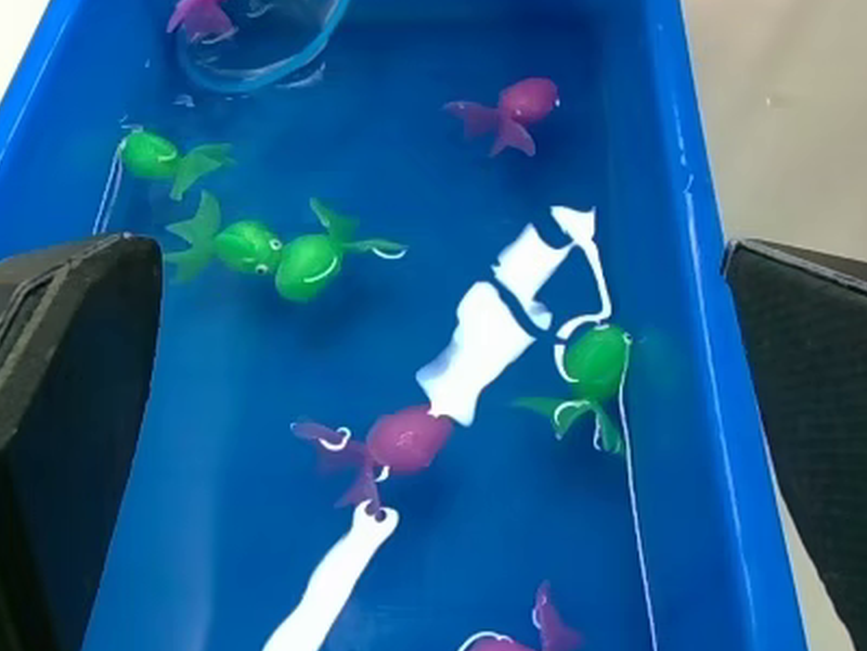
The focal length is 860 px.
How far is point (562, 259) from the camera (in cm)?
26.0
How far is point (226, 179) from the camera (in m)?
0.293
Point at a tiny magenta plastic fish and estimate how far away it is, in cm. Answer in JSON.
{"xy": [200, 16], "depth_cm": 31.0}
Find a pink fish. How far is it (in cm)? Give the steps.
Pixel: (532, 98)
Opposite edges: (467, 136), (552, 110)
Apparent size = √((552 - 467)² + (136 - 110)²) = 89 px
True size ≈ 3.0 cm
Distance = focal length · true size / apparent size = 860 · 3.0 / 89 = 29.0 cm
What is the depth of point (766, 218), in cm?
27.7
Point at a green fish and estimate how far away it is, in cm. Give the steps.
Pixel: (150, 157)
Opposite edges: (120, 157), (210, 173)
Apparent size = √((210 - 120)² + (173 - 157)²) = 91 px
True size ≈ 2.9 cm
Distance = focal length · true size / apparent size = 860 · 2.9 / 91 = 27.4 cm
